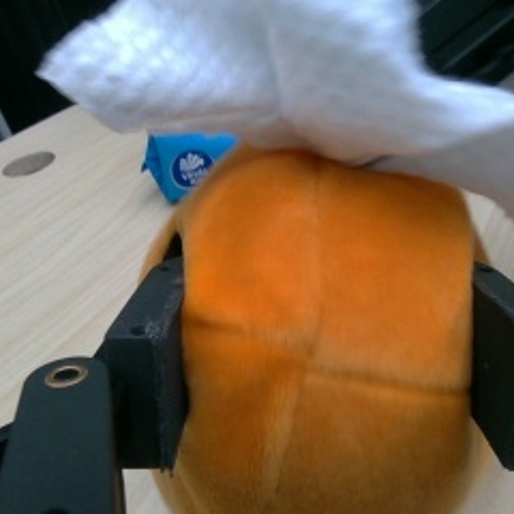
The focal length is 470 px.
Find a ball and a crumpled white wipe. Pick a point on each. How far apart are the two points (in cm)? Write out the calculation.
Ball: pixel (322, 322), depth ~ 7.6 cm
Crumpled white wipe: pixel (307, 73), depth ~ 8.0 cm
Difference across the image ~ 4.2 cm
Depth difference = 8.0 - 7.6 = 0.4 cm
Straight-line distance = sqrt(difference across the image**2 + depth difference**2) = sqrt(4.2**2 + 0.4**2) = 4.2 cm
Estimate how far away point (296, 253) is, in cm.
8.1
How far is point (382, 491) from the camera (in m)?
0.076
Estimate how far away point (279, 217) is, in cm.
8.3
